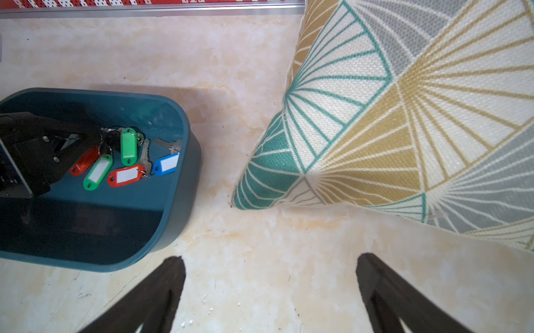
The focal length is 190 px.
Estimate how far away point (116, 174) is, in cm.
24.7
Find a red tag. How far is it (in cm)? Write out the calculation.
Location: (123, 176)
Endpoints: (107, 180), (145, 170)
Size in pixels = sqrt((145 - 107)^2 + (180 - 170)^2) = 39 px
Actual size: about 5.4 cm
Depth = focal length * actual size / size in pixels = 190 * 5.4 / 39 = 26.3 cm
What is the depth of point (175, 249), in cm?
22.0
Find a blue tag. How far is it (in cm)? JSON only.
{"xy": [164, 167], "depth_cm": 24.6}
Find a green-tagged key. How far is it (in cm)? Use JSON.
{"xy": [101, 168], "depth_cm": 25.0}
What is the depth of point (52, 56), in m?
0.328
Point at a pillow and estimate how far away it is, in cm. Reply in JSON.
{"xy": [401, 130], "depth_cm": 11.3}
